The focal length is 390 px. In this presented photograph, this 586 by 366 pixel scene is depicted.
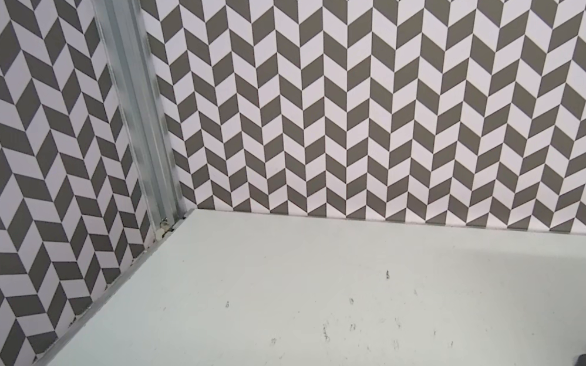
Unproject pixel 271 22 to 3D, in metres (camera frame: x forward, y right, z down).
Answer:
(0.442, -0.016, -0.151)

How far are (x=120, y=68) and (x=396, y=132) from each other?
1.003 feet

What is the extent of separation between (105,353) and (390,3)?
1.268 feet

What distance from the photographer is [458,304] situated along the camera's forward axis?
0.32 meters

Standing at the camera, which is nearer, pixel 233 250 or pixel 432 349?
pixel 432 349

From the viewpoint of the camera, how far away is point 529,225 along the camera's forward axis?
1.470 ft

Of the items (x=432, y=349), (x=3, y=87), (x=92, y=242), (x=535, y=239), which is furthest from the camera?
(x=92, y=242)

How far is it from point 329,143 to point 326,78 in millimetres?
67

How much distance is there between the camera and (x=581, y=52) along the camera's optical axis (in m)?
0.38

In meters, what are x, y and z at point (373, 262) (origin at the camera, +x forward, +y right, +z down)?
(0.379, 0.083, 0.075)

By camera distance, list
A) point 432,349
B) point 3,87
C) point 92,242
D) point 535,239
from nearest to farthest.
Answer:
1. point 432,349
2. point 3,87
3. point 535,239
4. point 92,242

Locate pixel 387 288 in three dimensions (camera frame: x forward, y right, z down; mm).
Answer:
(344, 88, 91)

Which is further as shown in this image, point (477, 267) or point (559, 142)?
point (559, 142)

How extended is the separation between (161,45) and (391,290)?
0.35 m

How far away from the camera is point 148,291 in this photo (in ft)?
1.19

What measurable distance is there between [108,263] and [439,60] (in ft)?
1.35

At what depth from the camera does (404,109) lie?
438 millimetres

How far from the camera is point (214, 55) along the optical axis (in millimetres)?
467

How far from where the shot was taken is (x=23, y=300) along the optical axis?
0.36 meters

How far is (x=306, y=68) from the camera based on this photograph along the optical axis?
44.9 centimetres

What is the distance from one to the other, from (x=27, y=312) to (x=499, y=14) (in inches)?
19.81

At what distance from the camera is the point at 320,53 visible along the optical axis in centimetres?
44.0

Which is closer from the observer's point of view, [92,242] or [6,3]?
[6,3]
